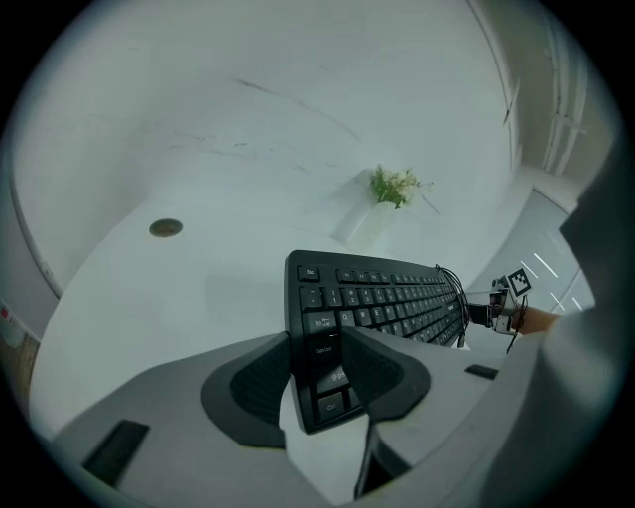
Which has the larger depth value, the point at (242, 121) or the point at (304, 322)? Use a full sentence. Given the point at (242, 121) and the point at (304, 322), the farther one from the lens is the point at (242, 121).
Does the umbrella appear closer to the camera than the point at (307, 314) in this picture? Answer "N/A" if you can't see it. N/A
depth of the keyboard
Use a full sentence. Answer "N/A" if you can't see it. Looking through the camera, the keyboard is about 13.8 cm away.
